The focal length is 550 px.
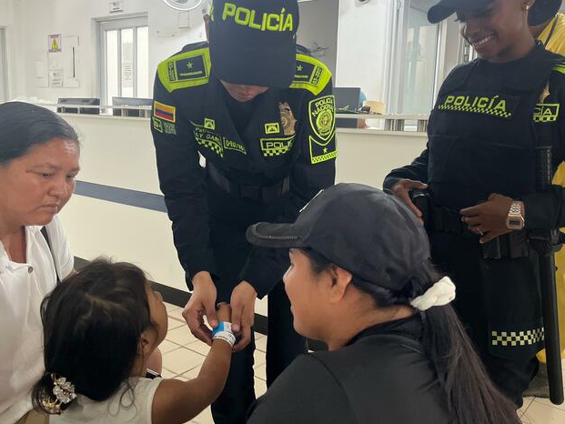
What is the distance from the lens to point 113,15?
315 inches

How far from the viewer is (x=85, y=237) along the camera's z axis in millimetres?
3894

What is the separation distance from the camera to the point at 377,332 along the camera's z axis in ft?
2.62

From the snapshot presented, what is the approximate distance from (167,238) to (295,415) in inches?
109

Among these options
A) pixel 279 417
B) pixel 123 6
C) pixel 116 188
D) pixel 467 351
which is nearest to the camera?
pixel 279 417

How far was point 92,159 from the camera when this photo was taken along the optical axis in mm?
3780

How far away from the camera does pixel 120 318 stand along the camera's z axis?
1125mm

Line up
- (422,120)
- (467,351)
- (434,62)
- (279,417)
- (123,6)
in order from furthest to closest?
1. (123,6)
2. (434,62)
3. (422,120)
4. (467,351)
5. (279,417)

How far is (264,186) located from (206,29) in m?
0.41

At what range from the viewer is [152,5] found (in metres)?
7.45

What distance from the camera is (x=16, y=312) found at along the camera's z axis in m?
1.23

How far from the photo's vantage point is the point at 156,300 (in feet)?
4.04

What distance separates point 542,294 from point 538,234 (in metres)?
0.16

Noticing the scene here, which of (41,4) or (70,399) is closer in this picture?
(70,399)

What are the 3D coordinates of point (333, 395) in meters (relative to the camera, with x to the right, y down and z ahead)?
(0.06, 0.22, 0.68)

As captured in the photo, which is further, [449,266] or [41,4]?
[41,4]

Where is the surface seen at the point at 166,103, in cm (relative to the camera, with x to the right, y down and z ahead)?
(-30, -28, 143)

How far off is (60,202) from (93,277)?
22 cm

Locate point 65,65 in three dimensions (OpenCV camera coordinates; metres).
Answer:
(-3.39, -2.30, 8.68)

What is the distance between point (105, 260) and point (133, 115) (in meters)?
3.38

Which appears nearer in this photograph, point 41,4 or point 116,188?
point 116,188

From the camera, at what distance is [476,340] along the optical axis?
133 cm

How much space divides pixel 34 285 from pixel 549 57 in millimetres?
1341
